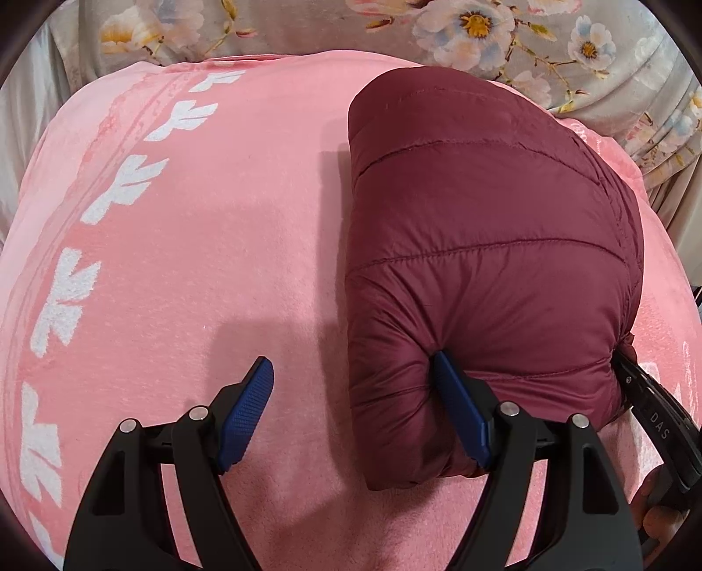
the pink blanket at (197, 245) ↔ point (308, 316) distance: 4.1 inches
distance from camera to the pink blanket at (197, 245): 6.9 inches
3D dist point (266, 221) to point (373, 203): 3.9 inches
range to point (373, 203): 5.1 inches
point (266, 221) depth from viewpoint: 7.6 inches
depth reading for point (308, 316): 6.2 inches
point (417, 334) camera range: 4.1 inches
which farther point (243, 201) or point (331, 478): point (243, 201)
